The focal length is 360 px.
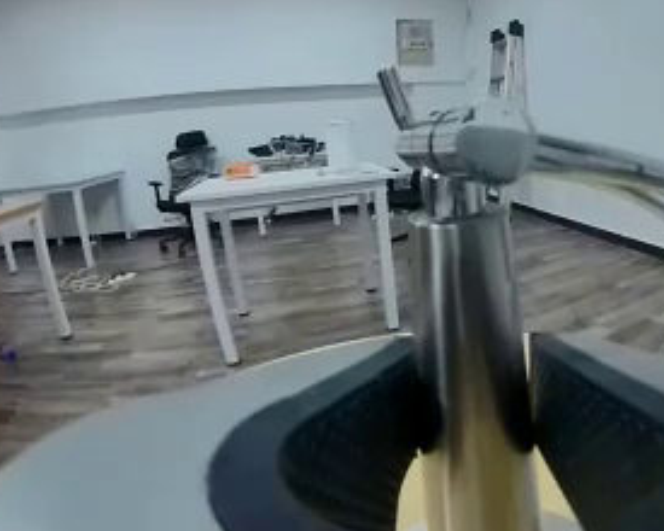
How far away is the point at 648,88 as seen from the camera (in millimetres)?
1450

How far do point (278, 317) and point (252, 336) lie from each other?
20.6 centimetres

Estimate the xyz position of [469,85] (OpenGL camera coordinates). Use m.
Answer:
(1.528, 2.087, -3.701)

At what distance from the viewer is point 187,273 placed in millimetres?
2930

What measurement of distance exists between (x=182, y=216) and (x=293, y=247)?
1.618 m

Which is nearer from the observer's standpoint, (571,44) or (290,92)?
(571,44)

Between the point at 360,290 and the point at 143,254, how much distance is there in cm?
227.1

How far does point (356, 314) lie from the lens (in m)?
2.034

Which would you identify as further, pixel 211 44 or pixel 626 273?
pixel 211 44

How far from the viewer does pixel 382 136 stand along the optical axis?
393.4cm

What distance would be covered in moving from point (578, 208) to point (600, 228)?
0.274m

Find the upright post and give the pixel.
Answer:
[467,261]

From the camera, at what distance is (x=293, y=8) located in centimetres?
339.7

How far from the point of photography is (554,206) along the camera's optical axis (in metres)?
2.737

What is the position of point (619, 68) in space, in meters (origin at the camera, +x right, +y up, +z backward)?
(1.816, 1.222, -1.615)

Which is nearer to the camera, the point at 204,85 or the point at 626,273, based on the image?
the point at 626,273

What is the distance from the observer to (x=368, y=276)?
230.5 cm

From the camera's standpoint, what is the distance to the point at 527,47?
2.484 m
